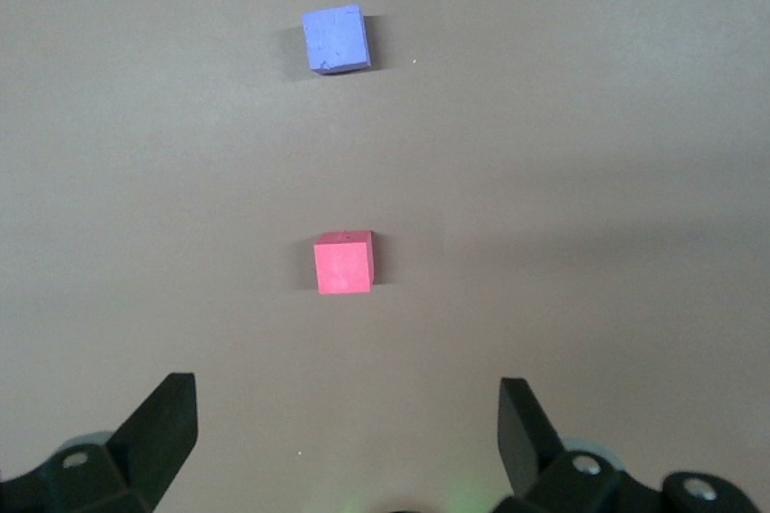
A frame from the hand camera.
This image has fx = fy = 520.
how much distance between gripper fingers and the pinkish-red cube near [342, 252]
Reply in plain English.
Answer: The gap is 41.0 cm.
Which ways, and how much each, should the gripper shift so its fingertips land on the purple-blue cube near [337, 40]? Reply in plain English.
Answer: Approximately 3.5 cm left, 20.8 cm up and 39.0 cm forward.
